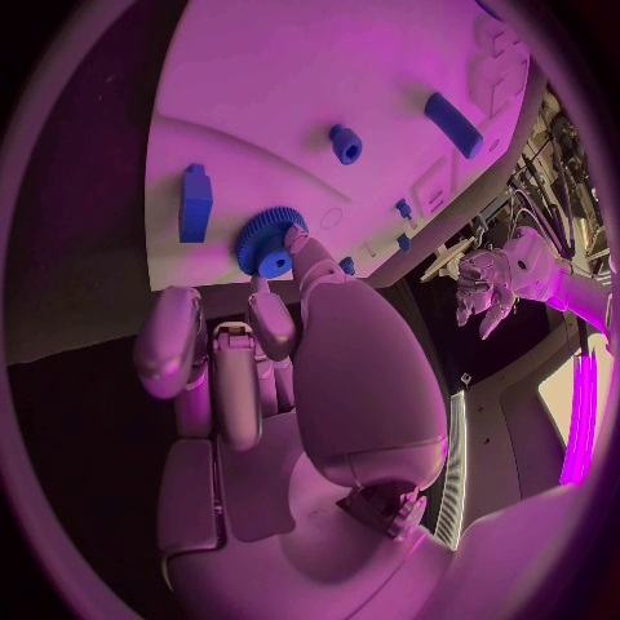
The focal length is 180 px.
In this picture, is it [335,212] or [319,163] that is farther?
[335,212]

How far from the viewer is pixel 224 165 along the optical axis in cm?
7.2

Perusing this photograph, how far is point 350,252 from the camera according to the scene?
23.4 cm

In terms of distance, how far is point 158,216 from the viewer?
0.233ft

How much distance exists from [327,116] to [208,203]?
6.3 cm

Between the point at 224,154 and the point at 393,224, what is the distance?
224 millimetres

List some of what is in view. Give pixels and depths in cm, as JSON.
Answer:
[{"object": "gear", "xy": [269, 240], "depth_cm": 11.6}]

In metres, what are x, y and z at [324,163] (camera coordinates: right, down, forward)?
(0.011, -0.069, 0.088)

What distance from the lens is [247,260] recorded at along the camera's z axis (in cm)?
12.2

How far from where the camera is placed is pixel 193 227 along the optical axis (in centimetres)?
6.4

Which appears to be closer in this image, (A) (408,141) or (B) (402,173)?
(A) (408,141)

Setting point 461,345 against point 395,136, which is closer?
point 395,136

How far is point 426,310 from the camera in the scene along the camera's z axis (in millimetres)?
2250

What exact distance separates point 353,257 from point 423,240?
260 mm

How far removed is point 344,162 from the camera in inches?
2.79

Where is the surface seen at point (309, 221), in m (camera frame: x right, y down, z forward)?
(0.004, -0.060, 0.141)

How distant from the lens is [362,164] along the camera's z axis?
0.10 meters

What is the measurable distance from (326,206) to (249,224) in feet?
0.21
